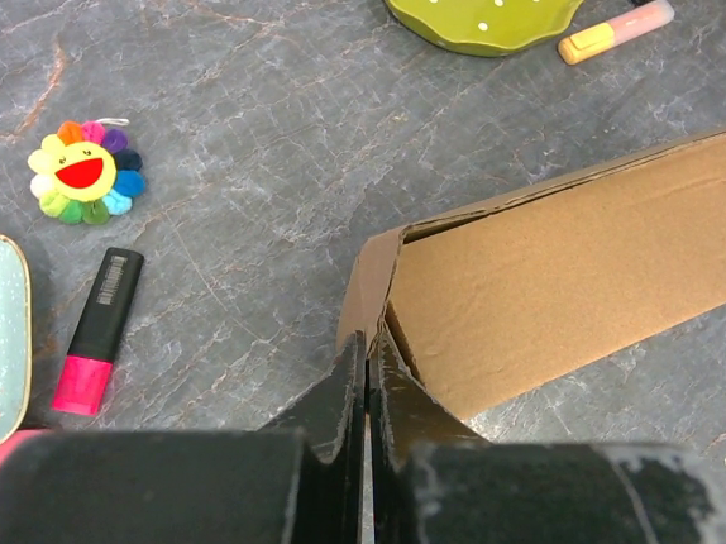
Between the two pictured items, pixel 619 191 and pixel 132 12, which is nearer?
pixel 619 191

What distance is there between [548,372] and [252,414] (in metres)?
0.210

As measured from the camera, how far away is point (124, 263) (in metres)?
0.324

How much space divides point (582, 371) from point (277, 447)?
35.9cm

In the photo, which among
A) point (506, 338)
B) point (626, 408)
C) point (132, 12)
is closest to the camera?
point (506, 338)

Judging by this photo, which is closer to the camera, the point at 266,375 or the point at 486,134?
the point at 266,375

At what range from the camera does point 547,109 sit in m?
0.405

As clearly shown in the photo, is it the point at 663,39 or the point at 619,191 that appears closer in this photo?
the point at 619,191

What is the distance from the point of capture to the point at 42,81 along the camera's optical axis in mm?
364

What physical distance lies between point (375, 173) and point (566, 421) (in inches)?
8.82

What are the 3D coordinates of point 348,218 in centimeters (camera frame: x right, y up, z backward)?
(-1.0, 3.9, -36.1)

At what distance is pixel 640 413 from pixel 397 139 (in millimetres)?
268

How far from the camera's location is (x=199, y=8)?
39.5 centimetres

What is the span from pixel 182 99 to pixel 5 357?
21.1 centimetres

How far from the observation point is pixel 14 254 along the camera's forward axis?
0.999 ft

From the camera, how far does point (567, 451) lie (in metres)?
0.034

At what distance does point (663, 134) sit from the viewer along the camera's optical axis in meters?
0.411

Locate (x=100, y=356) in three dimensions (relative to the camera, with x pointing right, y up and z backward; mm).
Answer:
(-161, -52, -305)

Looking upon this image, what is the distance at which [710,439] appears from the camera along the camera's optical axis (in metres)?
0.345

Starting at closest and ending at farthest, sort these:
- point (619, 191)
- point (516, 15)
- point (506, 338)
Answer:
point (506, 338)
point (619, 191)
point (516, 15)

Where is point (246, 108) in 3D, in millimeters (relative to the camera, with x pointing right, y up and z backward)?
(-88, 123, -376)

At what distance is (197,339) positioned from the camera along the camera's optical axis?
32.8cm

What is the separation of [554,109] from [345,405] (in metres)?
0.388
